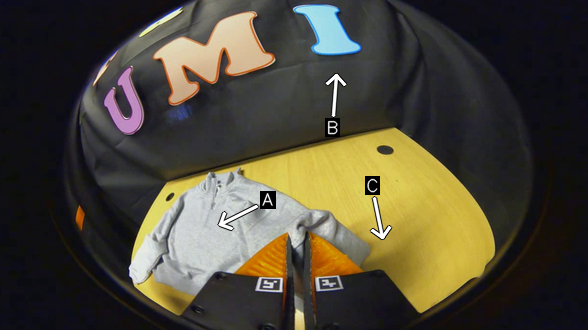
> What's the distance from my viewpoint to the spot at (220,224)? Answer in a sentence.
The spot at (220,224) lies at roughly 13.5 inches from the camera.
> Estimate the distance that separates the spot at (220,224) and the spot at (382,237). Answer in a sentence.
The actual distance between the spot at (220,224) and the spot at (382,237) is close to 14.8 inches.
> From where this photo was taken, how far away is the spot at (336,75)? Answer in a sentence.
The spot at (336,75) appears at a camera distance of 16.4 inches.
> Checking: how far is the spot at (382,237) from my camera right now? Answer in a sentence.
From where the picture was taken, the spot at (382,237) is about 9.4 inches away.
